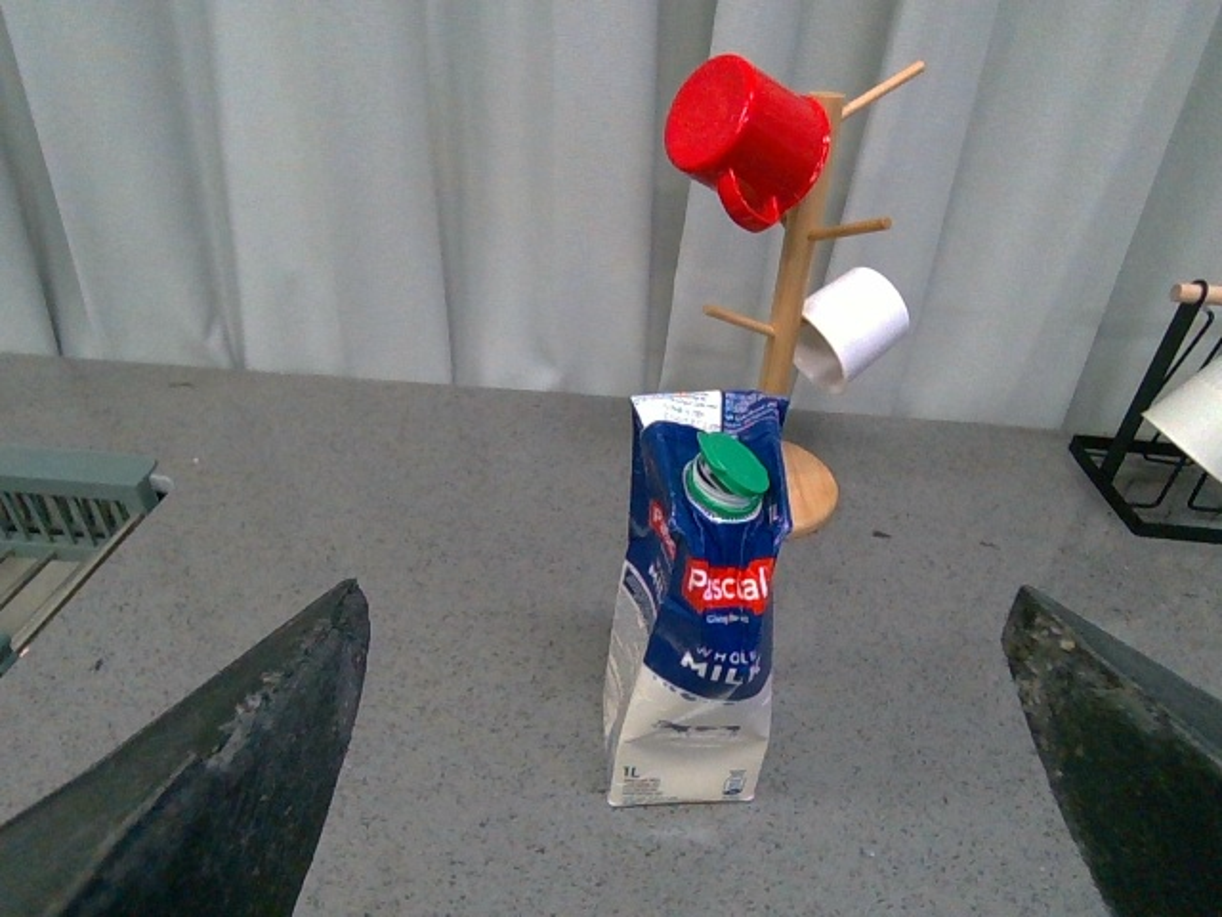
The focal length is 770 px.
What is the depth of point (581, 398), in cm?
72.2
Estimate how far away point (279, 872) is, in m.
0.079
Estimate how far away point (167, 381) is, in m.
0.709
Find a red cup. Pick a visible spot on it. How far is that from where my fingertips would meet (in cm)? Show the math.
Where the fingertips would meet: pixel (687, 609), depth ≈ 10.2 cm
Red cup: pixel (753, 138), depth ≈ 40.5 cm
Ahead = object depth - fingertip depth = 40.5 - 10.2 = 30.3 cm
Right of the fingertips ≈ 6.6 cm
Down from the fingertips ≈ -19.6 cm
Total distance = √(ahead² + right² + down²) = √(30.3² + 6.6² + (-19.6)²) = 36.7 cm
